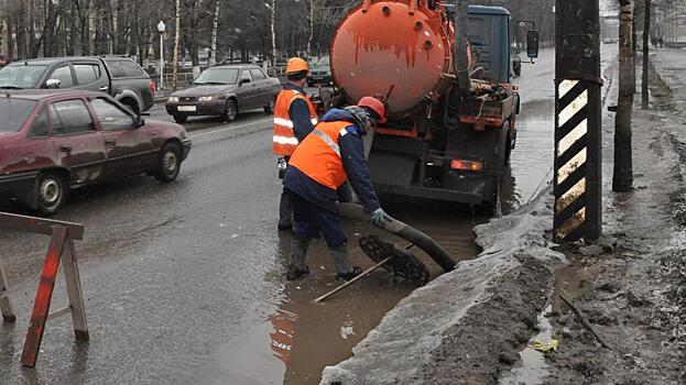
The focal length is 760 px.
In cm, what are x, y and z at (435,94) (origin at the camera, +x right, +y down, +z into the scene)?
(102, -108, 839)

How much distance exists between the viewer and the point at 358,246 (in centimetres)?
794

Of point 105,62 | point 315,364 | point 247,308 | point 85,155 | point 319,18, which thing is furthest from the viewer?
point 319,18

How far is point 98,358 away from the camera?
4961 millimetres

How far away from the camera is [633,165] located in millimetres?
11828

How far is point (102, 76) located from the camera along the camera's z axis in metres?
17.3

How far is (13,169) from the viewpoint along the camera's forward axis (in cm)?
837

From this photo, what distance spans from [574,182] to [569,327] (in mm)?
2304

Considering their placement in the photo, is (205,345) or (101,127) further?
(101,127)

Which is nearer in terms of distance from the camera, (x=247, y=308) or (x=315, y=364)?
(x=315, y=364)

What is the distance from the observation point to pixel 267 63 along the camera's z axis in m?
52.0

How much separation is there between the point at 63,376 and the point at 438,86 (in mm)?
5141

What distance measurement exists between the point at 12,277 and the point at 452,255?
407 cm

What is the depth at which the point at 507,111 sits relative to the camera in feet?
30.0

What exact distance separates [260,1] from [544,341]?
5310 cm

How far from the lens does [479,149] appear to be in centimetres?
890

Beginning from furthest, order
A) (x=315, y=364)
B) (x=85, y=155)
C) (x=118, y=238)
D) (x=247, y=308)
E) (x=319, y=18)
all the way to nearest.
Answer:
1. (x=319, y=18)
2. (x=85, y=155)
3. (x=118, y=238)
4. (x=247, y=308)
5. (x=315, y=364)

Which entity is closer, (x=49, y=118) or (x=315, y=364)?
(x=315, y=364)

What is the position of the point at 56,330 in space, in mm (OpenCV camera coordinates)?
(-2047, 988, 5453)

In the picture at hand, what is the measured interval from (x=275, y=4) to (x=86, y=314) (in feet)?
165

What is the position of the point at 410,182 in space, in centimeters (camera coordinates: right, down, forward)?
(77, -12, 877)

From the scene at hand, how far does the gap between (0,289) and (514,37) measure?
9.62m

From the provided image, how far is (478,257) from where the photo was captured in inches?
277
